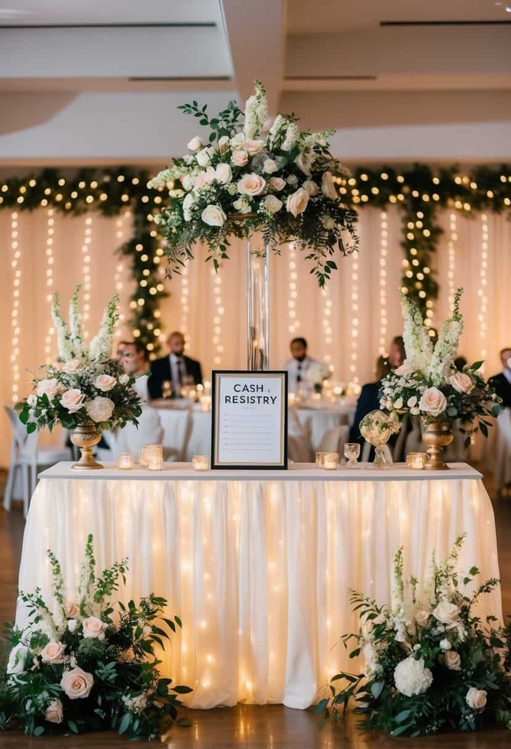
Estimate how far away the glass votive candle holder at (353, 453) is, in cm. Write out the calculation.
Endpoints: (352, 443), (352, 466)
True span ≈ 10.6 cm
Apparent span = 466 − 443 = 23 px
Focal length ≈ 900 px
Distance = focal length × true span ÷ apparent span = 900 × 10.6 ÷ 23 = 414.8 cm
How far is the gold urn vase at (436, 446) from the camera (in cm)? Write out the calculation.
Endpoints: (437, 421), (437, 470)
True span ≈ 21.2 cm
Apparent span = 470 − 421 = 49 px
Distance = focal length × true span ÷ apparent span = 900 × 21.2 ÷ 49 = 389.4 cm
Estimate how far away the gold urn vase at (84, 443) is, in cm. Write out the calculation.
Endpoints: (88, 422), (90, 469)
True span ≈ 20.6 cm
Apparent span = √((90 − 88)² + (469 − 422)²) = 47 px
Distance = focal length × true span ÷ apparent span = 900 × 20.6 ÷ 47 = 394.5 cm
